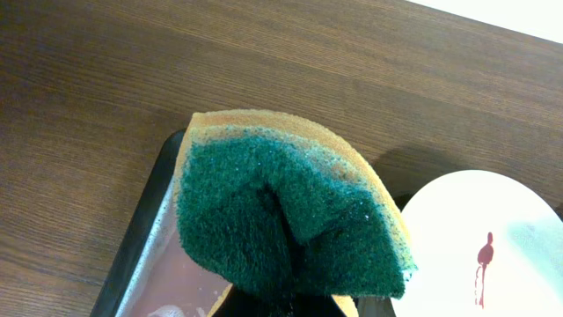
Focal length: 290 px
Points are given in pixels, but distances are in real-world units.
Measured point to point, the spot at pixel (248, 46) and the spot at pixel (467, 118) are two hundred seventy-eight millimetres apart.
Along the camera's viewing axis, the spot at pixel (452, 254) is two hundred seventy-three millimetres out.
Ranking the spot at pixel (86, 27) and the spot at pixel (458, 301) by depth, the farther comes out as the spot at pixel (86, 27).
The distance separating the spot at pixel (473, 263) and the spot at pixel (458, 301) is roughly thirty-nine millimetres.
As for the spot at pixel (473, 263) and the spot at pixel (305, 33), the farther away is the spot at pixel (305, 33).
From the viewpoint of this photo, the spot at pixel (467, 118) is three hundred forty-five millimetres away.
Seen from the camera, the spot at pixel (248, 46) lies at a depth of three hundred thirty-six millimetres.
